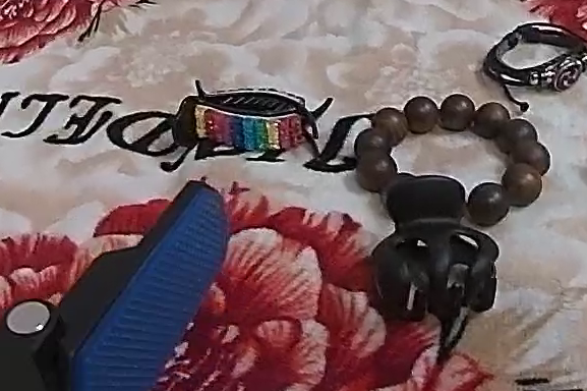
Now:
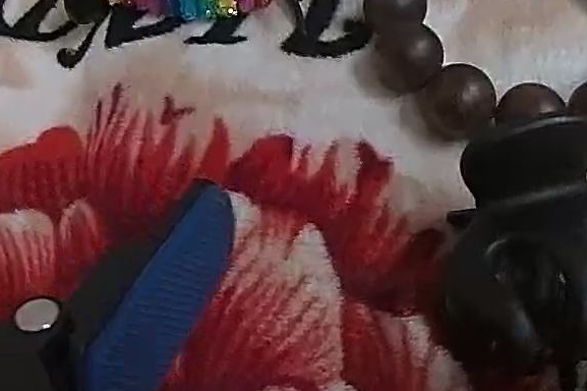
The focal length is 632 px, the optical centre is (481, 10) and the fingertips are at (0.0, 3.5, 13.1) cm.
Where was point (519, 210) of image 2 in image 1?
[414, 226]
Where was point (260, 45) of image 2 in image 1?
[291, 164]
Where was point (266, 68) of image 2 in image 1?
[293, 174]
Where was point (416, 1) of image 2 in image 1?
[384, 143]
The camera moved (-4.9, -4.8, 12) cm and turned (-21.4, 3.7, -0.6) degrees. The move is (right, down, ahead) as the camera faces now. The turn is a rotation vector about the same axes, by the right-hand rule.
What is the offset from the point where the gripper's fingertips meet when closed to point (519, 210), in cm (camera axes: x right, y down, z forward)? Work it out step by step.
Same point in image 1: (414, 226)
Lens distortion: small
Corrected for the turn = (414, 226) rotated by (21.4, -3.7, 0.6) degrees = (376, -18)
Shift in y = -18 - 210 = -228 px
Pixels from centre = -18 - 10 = -28 px
Depth = (focal length × move down - pixels from centre × move ahead) / shift = (632 × (-4.8) - (-28) × 12) / (-228) = (-3033.6 - (-336)) / (-228) = -2697.6 / (-228) = 11.8 cm
Right of the camera ≈ 0.7 cm
Down from the camera ≈ 3.9 cm
Offset = (right, down, depth) - fingertips = (0.7, 3.9, 11.8) - (0.0, 3.5, 13.1) = (0.7, 0.4, -1.3) cm
Would the fingertips close on that exact spot? yes
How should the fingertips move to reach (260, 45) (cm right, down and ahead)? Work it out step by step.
Same point in image 1: (291, 164)
Lens distortion: too large to triangulate
Depth ≈ 18.1 cm
Right of the camera ≈ -6.6 cm
Down from the camera ≈ 1.1 cm
Offset = (right, down, depth) - fingertips = (-6.6, 1.1, 18.1) - (0.0, 3.5, 13.1) = (-6.6, -2.4, 5.0) cm
Would the fingertips close on that exact spot? no
